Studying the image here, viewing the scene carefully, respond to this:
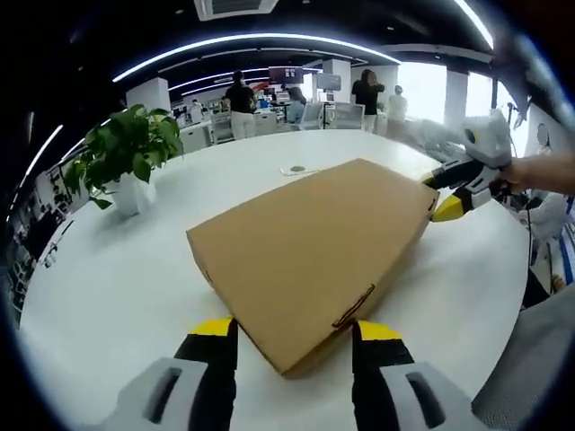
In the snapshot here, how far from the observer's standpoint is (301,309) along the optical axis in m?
0.101

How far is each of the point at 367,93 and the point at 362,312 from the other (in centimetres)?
316.4

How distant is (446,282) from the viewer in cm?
20.6

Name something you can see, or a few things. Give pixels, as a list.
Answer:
- white table (108,278)

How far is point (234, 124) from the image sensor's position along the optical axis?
7.377 feet

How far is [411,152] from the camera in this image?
711 millimetres

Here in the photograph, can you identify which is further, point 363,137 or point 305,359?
point 363,137

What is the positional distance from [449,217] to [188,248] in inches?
15.46

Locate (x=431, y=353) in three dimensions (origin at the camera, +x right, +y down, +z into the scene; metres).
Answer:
(0.151, 0.133, 0.138)

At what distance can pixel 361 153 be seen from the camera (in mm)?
633

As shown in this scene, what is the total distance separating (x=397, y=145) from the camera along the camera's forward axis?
796 mm

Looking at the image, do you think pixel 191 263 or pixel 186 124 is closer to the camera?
pixel 191 263

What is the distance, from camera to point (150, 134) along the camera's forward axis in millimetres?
325

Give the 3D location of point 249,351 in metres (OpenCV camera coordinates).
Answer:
(-0.048, 0.121, 0.164)

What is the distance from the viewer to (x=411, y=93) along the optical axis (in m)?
3.012

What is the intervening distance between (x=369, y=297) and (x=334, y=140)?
0.832 meters

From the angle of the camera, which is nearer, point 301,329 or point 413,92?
point 301,329

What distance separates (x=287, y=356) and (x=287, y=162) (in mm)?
557
